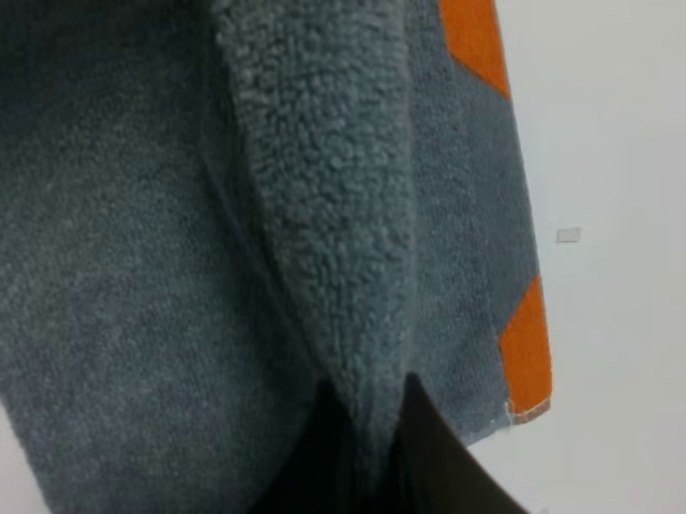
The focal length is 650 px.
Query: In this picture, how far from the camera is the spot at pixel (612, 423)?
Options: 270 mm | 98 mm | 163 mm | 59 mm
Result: 98 mm
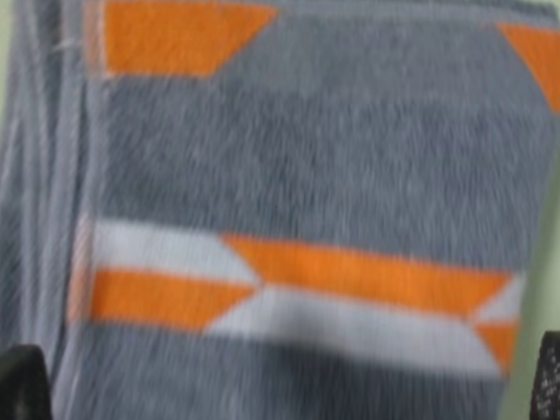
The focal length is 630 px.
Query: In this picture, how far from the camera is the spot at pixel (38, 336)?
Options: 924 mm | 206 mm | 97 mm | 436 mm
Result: 206 mm
